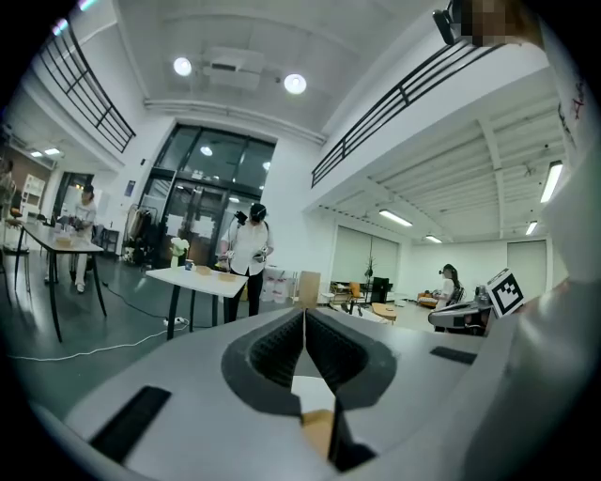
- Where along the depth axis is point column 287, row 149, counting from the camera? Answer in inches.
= 153
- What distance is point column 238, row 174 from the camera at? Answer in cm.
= 362
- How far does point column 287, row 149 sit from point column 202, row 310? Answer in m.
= 4.46
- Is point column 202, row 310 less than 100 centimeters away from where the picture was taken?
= no
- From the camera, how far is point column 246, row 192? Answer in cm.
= 356
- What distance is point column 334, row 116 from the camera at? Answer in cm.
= 316
